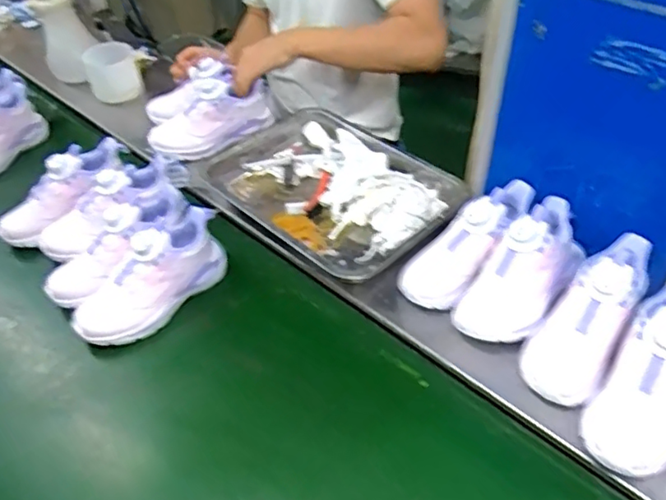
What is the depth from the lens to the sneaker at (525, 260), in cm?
69.5
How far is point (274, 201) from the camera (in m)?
0.859
